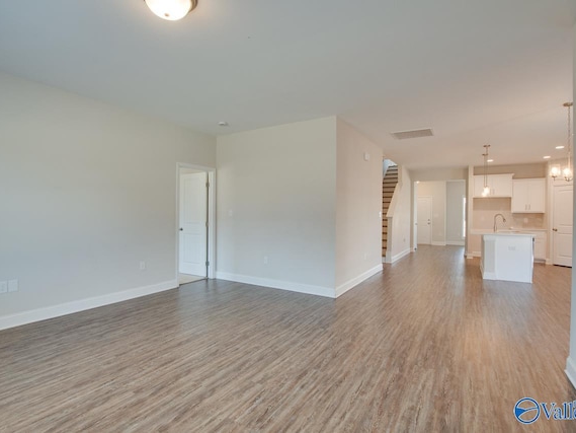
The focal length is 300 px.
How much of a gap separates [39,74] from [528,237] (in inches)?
301

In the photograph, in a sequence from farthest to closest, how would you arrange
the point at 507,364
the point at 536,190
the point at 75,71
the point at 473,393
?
the point at 536,190, the point at 75,71, the point at 507,364, the point at 473,393

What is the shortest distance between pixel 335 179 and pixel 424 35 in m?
2.28

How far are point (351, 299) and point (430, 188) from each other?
9.18m

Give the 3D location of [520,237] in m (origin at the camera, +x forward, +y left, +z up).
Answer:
(5.58, -4.33, -0.39)

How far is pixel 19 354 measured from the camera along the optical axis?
267cm

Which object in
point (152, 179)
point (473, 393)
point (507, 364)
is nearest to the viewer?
point (473, 393)

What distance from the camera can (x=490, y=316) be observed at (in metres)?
3.68

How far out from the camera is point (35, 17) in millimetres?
2255

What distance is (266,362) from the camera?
2.55m

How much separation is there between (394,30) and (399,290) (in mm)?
3815

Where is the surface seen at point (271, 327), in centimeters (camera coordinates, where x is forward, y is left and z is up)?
(333, 18, -122)

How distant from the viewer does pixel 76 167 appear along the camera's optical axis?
376cm

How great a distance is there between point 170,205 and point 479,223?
8.75 m

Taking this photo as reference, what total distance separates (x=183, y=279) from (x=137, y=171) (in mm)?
2193

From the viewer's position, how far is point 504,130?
5040 millimetres

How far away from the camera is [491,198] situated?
8.86 metres

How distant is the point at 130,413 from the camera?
1.88 meters

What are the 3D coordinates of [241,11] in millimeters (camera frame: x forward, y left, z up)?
(2166, 336, 1475)

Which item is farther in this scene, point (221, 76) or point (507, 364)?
point (221, 76)

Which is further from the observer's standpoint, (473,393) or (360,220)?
(360,220)

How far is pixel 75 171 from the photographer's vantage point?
376cm

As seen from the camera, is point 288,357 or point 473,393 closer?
point 473,393
